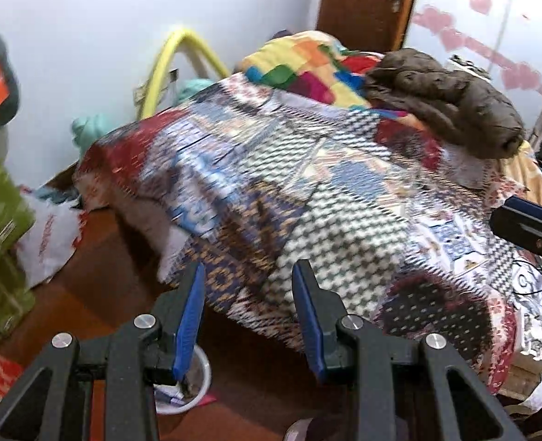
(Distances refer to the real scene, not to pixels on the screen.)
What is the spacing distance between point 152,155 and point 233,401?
0.636 metres

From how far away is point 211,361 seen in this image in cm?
70.9

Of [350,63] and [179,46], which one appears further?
[179,46]

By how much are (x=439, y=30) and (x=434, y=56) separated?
0.229m

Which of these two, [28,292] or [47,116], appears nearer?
[28,292]

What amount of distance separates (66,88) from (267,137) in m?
0.864

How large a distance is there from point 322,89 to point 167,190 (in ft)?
2.034

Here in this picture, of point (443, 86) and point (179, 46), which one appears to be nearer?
point (443, 86)

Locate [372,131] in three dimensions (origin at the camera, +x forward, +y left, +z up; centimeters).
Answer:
(74.4, -29.1, 24.6)

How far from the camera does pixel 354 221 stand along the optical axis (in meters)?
0.479

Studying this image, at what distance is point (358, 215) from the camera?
1.611 feet

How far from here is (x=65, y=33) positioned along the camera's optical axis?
65.7 cm

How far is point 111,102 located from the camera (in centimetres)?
104.5

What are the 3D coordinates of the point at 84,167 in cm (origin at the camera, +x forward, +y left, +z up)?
(53.2, 41.6, 11.2)

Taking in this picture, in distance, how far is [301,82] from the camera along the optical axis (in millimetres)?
843

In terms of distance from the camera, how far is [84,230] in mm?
899

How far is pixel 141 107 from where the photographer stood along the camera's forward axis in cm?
121.5
